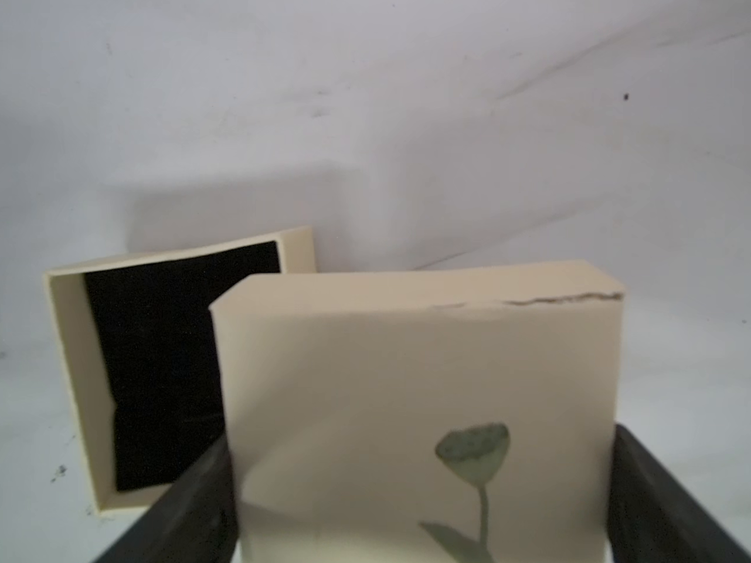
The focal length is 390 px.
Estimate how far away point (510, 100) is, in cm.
15.1
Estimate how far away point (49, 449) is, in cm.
17.3
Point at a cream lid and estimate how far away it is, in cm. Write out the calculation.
Location: (411, 375)
Endpoints: (227, 432), (614, 432)
Span in the image = 614 - 227 = 387 px
Physical span: about 8.0 cm
Depth = focal length * physical span / span in the image = 390 * 8.0 / 387 = 8.1 cm
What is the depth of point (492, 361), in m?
0.08
